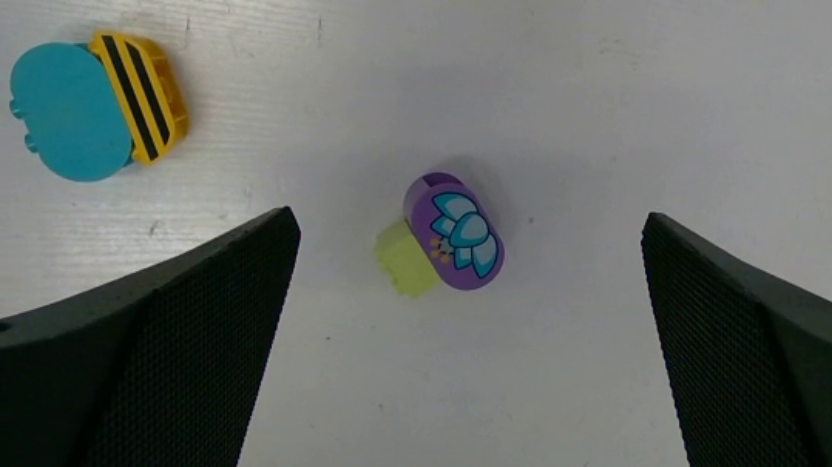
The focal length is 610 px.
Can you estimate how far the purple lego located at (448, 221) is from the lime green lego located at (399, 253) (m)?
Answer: 0.031m
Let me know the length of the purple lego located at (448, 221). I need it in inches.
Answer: 2.7in
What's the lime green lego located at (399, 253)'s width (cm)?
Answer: 2.0cm
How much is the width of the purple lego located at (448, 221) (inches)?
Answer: 1.4in
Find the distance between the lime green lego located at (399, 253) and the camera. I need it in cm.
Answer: 31.8cm
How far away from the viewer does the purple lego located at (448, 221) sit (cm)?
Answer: 31.9cm
